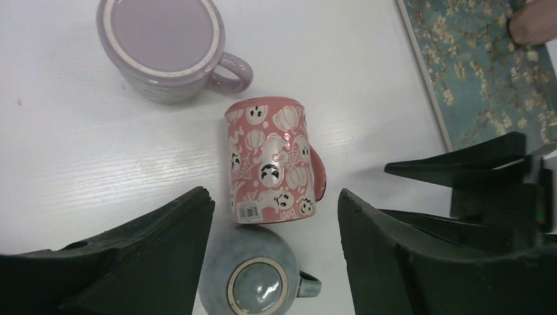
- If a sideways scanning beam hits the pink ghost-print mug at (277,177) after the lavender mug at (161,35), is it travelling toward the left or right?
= right
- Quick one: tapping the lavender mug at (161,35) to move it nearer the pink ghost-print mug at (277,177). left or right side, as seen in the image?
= left
